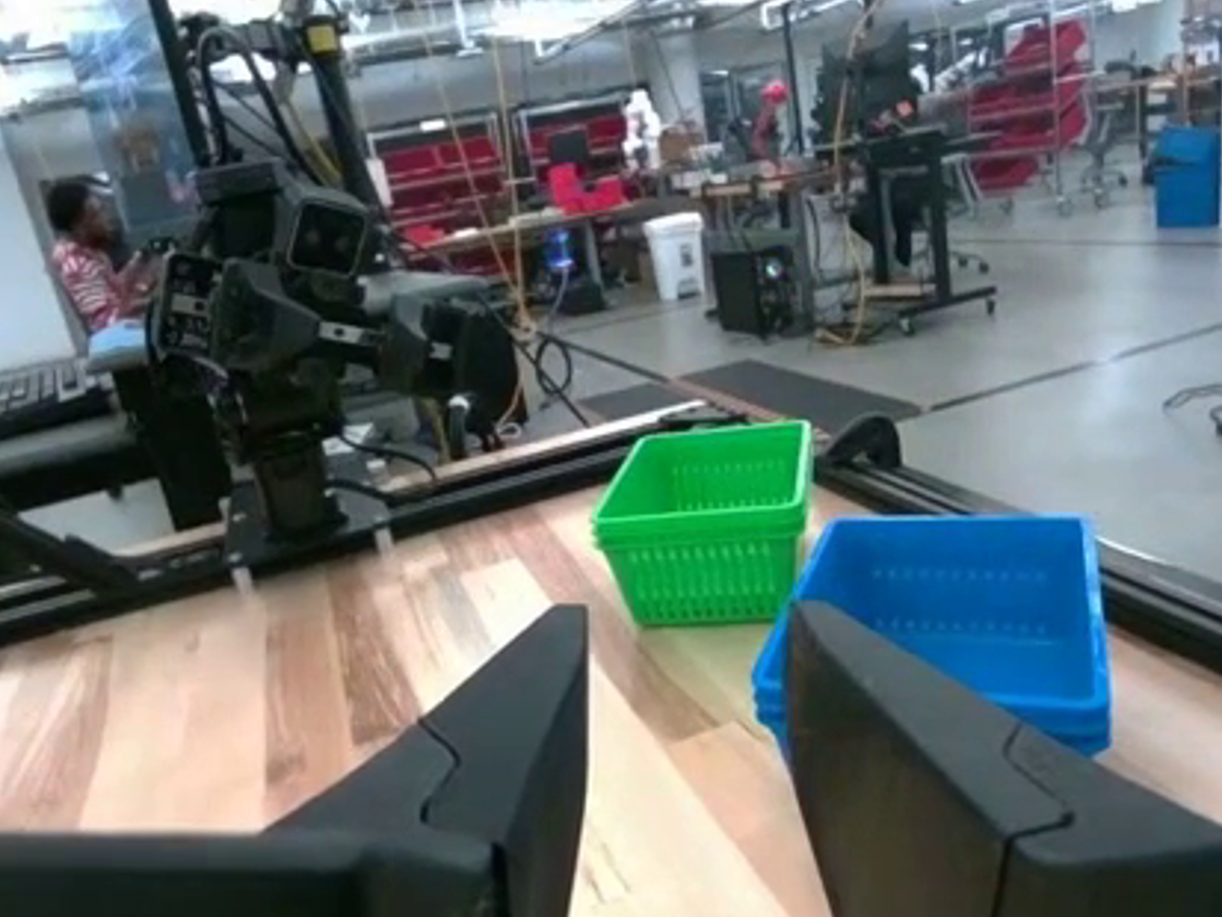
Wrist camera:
Could you tell me whether the green basket near x=699, y=519 would fit into a gap 220mm wide?
Answer: Yes
Now find how far the green basket near x=699, y=519 is from the blue basket near x=971, y=590. Report lengths in mm. Number only.
Answer: 136
What's the range from the camera to the green basket near x=699, y=519? Report lengths in mm. Number only.
Answer: 499
What distance separates the blue basket near x=971, y=590 from the camera? Report lengths in mm. Number only.
Answer: 441
